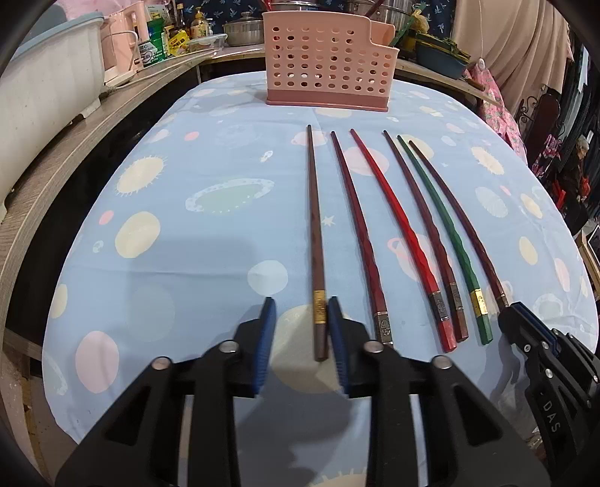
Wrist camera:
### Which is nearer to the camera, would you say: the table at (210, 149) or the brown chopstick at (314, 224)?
The brown chopstick

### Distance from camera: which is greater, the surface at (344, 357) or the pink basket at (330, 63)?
The pink basket at (330, 63)

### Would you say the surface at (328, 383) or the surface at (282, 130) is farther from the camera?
The surface at (282, 130)

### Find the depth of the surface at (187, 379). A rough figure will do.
Roughly 62 mm

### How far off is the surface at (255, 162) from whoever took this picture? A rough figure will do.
Roughly 204 mm

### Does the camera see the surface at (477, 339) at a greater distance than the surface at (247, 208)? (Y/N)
N

